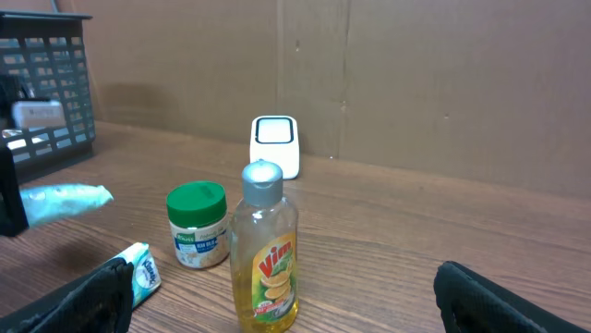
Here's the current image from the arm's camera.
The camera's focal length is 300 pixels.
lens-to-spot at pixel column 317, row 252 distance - 0.381 meters.
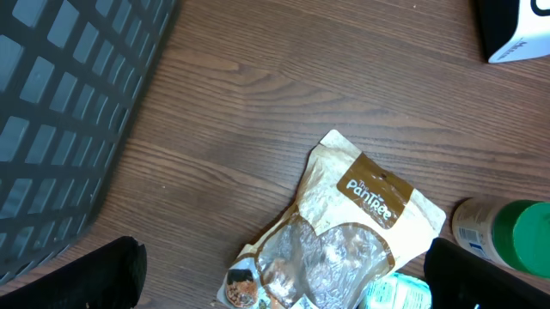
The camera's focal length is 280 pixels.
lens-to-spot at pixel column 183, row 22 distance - 0.341 meters.
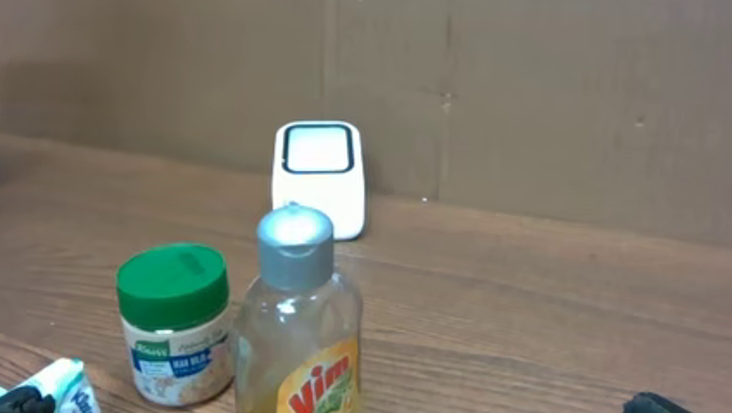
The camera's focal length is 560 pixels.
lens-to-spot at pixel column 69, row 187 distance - 0.685 meters.
